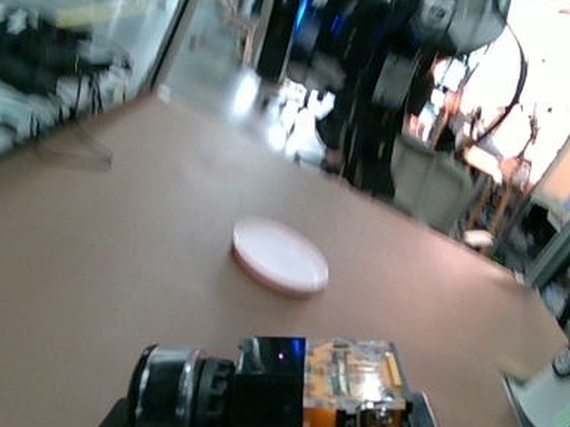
[request] i need the depth for point [499, 393]
Report lengths in millimeters. Digits only.
[reply] 1061
[request] Is point [46, 50] or is point [502, 31] the farther one from the camera?
[reply] point [46, 50]
[request] Out of point [151, 117] and point [180, 340], which is closer in?
[reply] point [180, 340]
[request] what depth is point [553, 398] at
Report lengths in millimeters. Digits only.
[reply] 1035
